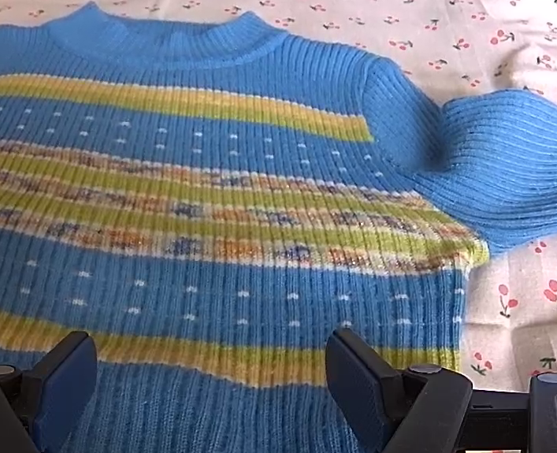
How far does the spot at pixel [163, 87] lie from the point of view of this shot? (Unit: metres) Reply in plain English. The distance from the camera to the spot at pixel [163, 87] is 0.322 m.
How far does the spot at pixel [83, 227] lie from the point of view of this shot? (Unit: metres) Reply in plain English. The distance from the camera to the spot at pixel [83, 227] is 0.245 m.
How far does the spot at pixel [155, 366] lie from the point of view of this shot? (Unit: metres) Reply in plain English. The distance from the camera to the spot at pixel [155, 366] is 0.199 m.
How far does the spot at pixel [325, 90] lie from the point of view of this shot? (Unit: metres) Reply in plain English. The distance from the camera to the spot at pixel [325, 90] is 0.342 m.
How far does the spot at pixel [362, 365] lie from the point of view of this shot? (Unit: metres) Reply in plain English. The distance from the camera to the spot at pixel [362, 365] is 0.109 m.
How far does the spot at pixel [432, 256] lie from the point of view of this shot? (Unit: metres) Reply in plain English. The distance from the camera to the spot at pixel [432, 256] is 0.250 m.
